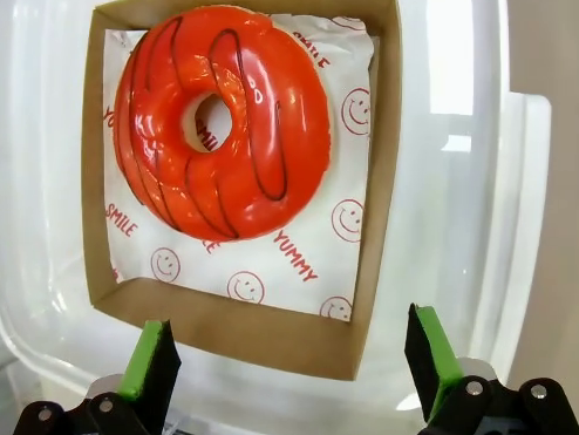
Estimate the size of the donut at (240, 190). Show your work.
Physical size ≈ 8.8 cm
Edge pixels: (221, 6), (221, 240)
Size in pixels = 240 - 6 = 234 px
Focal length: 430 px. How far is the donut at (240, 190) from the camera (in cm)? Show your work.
Depth = focal length × physical size / size in pixels = 430 × 8.8 / 234 = 16.2 cm
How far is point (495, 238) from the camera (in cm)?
13.6
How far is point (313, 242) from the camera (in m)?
0.179
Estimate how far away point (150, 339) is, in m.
0.122
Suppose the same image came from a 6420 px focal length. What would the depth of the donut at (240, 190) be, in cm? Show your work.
Depth = focal length × physical size / size in pixels = 6420 × 8.8 / 234 = 241.4 cm
